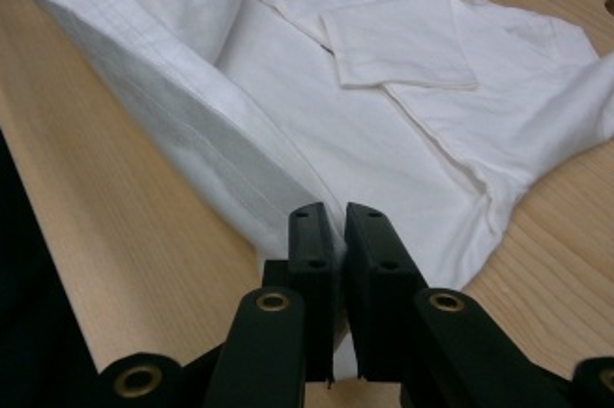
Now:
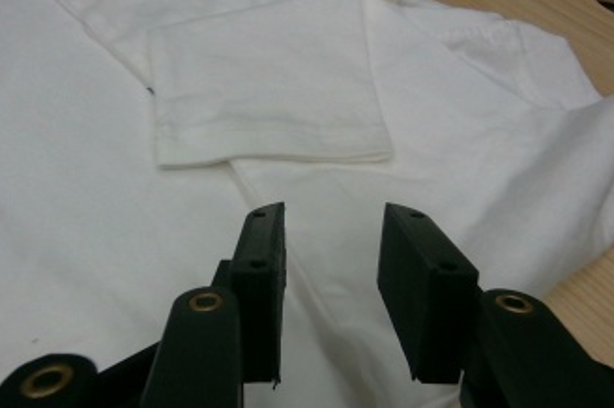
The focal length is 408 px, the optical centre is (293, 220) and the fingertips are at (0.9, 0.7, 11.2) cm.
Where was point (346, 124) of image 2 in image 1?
[448, 69]
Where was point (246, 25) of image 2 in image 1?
[380, 11]
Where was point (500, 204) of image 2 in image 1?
[542, 110]
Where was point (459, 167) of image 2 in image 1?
[517, 94]
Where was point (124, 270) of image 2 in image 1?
[333, 133]
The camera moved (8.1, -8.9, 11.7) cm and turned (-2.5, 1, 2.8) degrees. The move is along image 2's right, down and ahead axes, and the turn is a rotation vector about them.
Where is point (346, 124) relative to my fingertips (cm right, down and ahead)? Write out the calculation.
Same point in image 1: (448, 69)
Lens distortion: small
Without the rotation = (448, 69) rotated by (2.5, -1, -2.8) degrees = (435, 42)
Shift in x = 435 - 346 = 89 px
Pixels from centre = 435 - 293 = 142 px
Depth = (focal length × move right - pixels from centre × move ahead) / shift = (408 × 8.1 - 142 × 11.7) / 89 = (3304.8 - 1661.4) / 89 = 1643.4 / 89 = 18.5 cm
Right of the camera = (x - centre x) × depth / focal length = (346 - 293) × 18.5 / 408 = 2.4 cm
Down from the camera = (y - centre y) × depth / focal length = (124 - 220) × 18.5 / 408 = -4.4 cm
Offset = (right, down, depth) - fingertips = (2.4, -4.4, 18.5) - (0.9, 0.7, 11.2) = (1.5, -5.1, 7.3) cm
Is that point where the fingertips would close? no
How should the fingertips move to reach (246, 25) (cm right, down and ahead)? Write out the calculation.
Same point in image 1: (380, 11)
Lens distortion: small
Without the rotation = (380, 11) rotated by (2.5, -1, -2.8) degrees = (364, -15)
Shift in x = 364 - 246 = 118 px
Pixels from centre = 364 - 293 = 71 px
Depth = (focal length × move right - pixels from centre × move ahead) / shift = (408 × 8.1 - 71 × 11.7) / 118 = (3304.8 - 830.7) / 118 = 2474.1 / 118 = 21.0 cm
Right of the camera = (x - centre x) × depth / focal length = (246 - 293) × 21.0 / 408 = -2.4 cm
Down from the camera = (y - centre y) × depth / focal length = (25 - 220) × 21.0 / 408 = -10.0 cm
Offset = (right, down, depth) - fingertips = (-2.4, -10.0, 21.0) - (0.9, 0.7, 11.2) = (-3.3, -10.7, 9.8) cm
Is that point where the fingertips would close? no
